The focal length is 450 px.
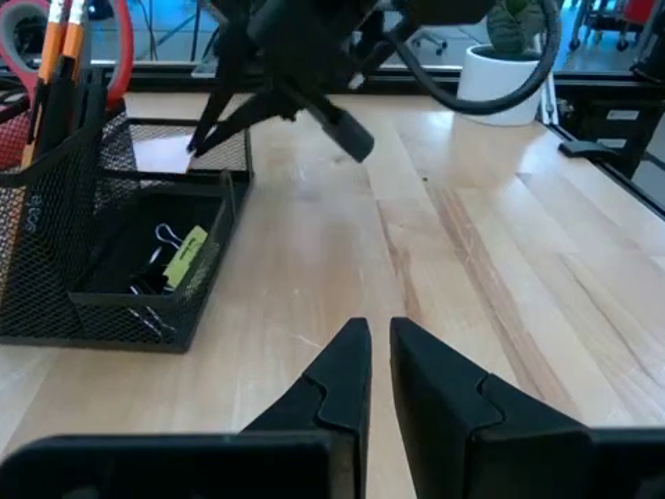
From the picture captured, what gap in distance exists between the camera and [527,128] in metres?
0.53

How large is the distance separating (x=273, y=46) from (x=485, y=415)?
0.23m

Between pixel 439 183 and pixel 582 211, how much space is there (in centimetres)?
11.9

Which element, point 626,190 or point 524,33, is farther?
point 524,33

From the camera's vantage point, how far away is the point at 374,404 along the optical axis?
211 millimetres

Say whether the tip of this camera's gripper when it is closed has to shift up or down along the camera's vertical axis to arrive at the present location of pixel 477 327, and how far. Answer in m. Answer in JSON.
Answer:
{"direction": "down", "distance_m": 0.025}

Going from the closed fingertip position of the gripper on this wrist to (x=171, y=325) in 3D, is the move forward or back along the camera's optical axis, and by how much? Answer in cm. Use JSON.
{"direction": "forward", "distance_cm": 11.5}

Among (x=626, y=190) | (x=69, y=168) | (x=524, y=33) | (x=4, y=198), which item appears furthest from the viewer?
(x=524, y=33)

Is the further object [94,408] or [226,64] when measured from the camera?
[226,64]

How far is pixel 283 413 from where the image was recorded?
0.06 m

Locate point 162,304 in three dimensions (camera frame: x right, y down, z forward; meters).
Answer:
(-0.082, 0.027, 0.217)

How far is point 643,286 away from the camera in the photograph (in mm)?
290

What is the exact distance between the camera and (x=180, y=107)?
0.55 metres

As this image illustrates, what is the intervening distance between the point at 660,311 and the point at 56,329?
1.127 feet

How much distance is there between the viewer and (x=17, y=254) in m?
0.20

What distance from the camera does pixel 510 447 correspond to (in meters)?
0.05

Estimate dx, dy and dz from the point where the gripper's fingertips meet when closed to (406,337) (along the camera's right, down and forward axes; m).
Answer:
(0.005, -0.002, -0.018)

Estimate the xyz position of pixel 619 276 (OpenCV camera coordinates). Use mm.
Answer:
(193, 18, 297)

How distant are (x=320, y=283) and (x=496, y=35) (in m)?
0.40

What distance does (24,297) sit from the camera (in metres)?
0.21

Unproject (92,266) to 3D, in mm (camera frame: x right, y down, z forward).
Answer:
(-131, 9, 243)

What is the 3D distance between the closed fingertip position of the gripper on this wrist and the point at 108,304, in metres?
0.16

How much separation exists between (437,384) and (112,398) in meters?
0.19

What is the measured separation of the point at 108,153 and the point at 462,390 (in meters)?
0.24

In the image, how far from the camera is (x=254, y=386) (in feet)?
0.71

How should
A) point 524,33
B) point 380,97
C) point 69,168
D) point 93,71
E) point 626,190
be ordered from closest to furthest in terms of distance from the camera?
1. point 69,168
2. point 93,71
3. point 626,190
4. point 524,33
5. point 380,97

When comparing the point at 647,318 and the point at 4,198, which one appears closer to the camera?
the point at 4,198
